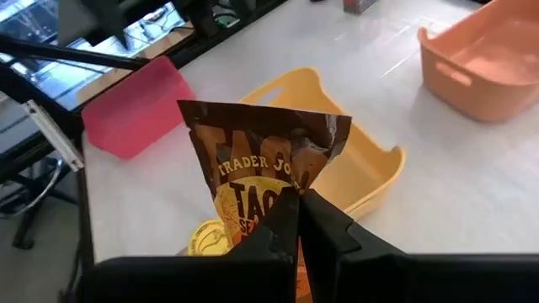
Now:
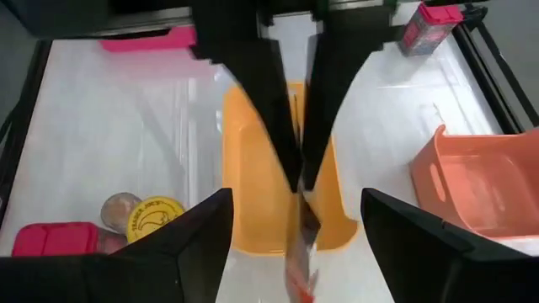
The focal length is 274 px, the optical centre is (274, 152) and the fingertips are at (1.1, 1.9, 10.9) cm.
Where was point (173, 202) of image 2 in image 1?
[216, 219]
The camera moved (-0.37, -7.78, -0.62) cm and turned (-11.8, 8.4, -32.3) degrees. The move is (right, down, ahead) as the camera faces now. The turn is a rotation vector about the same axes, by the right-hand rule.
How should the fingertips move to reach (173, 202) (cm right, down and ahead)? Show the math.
In image 1: (216, 219)
Lens distortion: small
Corrected for the turn = (216, 219) rotated by (11.8, -8.4, 32.3) degrees = (163, 112)
Shift in y = 112 - 202 = -90 px
Pixels from centre = 112 - 152 = -40 px
Depth = (focal length * move down - pixels from centre * move ahead) / shift = (274 * (-7.78) - (-40) * (-0.62)) / (-90) = (-2131.72 - 24.8) / (-90) = -2156.52 / (-90) = 24.0 cm
Right of the camera = (x - centre x) * depth / focal length = (173 - 274) * 24.0 / 274 = -8.8 cm
Down from the camera = (y - centre y) * depth / focal length = (202 - 152) * 24.0 / 274 = 4.4 cm
Offset = (right, down, depth) - fingertips = (-8.8, 4.4, 24.0) - (1.1, 1.9, 10.9) = (-9.9, 2.5, 13.1) cm
Is that point where the fingertips would close? no
